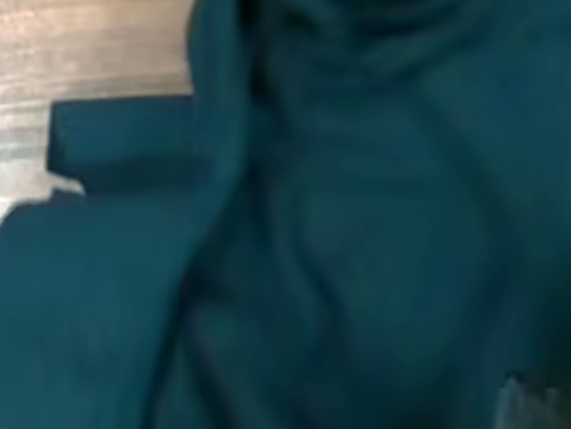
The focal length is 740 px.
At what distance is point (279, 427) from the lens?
294 millimetres

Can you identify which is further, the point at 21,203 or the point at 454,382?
the point at 454,382

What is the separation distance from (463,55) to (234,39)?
4.24 inches

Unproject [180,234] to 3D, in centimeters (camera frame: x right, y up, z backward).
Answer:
(-4.0, -0.7, -27.4)

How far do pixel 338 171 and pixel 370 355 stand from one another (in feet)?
0.249

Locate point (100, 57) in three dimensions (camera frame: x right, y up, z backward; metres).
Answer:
(-0.079, 0.067, -0.306)

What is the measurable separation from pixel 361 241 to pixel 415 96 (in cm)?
7.0

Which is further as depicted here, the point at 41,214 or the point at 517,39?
the point at 517,39

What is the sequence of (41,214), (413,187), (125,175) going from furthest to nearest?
(413,187) > (125,175) > (41,214)

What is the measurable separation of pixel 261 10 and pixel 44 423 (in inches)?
7.35

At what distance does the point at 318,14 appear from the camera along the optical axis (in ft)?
1.018

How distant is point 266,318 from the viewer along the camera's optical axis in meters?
0.300

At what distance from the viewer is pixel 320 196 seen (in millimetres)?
315

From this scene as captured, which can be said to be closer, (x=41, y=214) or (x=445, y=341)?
(x=41, y=214)

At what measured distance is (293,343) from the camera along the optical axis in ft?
0.992

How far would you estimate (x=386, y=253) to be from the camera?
0.318m

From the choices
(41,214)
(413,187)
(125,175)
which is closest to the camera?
(41,214)

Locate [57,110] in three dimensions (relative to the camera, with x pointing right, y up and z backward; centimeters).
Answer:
(-9.6, 4.4, -29.8)

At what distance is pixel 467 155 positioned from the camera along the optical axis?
13.12 inches

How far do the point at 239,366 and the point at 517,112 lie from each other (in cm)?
16.7

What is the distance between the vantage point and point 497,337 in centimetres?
32.4

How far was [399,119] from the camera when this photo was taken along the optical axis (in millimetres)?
329
